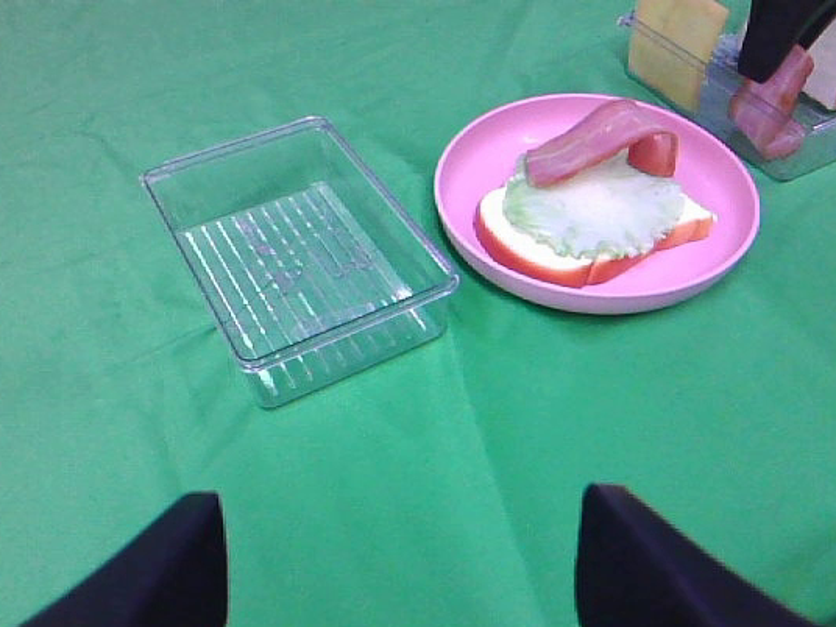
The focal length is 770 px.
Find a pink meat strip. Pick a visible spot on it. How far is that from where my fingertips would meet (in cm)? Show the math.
Where the fingertips would meet: at (397, 542), depth ≈ 12.1 cm
Pink meat strip: at (616, 125), depth ≈ 50.7 cm
Forward = object depth - fingertip depth = 50.7 - 12.1 = 38.6 cm
Right of the fingertips ≈ 14.4 cm
Down from the fingertips ≈ -17.2 cm
Distance = √(forward² + right² + down²) = √(38.6² + 14.4² + (-17.2)²) = 44.6 cm
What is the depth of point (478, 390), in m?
0.442
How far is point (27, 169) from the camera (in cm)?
58.8
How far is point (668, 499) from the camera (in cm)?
39.5
